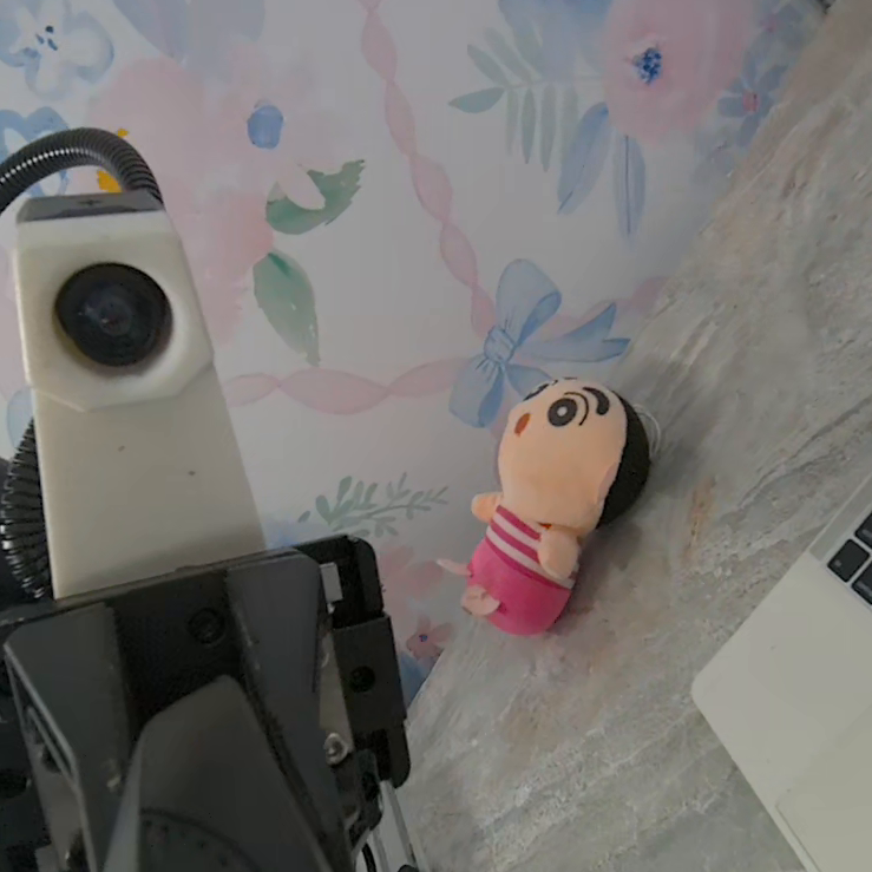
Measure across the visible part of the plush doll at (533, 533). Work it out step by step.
True size ≈ 17.1 cm
Edges: (489, 621), (605, 390)
Size in the image = √((605 - 489)² + (621 - 390)²) = 258 px
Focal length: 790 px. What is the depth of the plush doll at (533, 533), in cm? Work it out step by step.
Depth = focal length · true size / size in the image = 790 · 17.1 / 258 = 52.4 cm
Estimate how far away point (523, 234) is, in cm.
69.5
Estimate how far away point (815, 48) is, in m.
0.64
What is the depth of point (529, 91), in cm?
65.6
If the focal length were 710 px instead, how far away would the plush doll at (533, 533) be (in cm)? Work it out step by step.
Depth = focal length · true size / size in the image = 710 · 17.1 / 258 = 47.1 cm
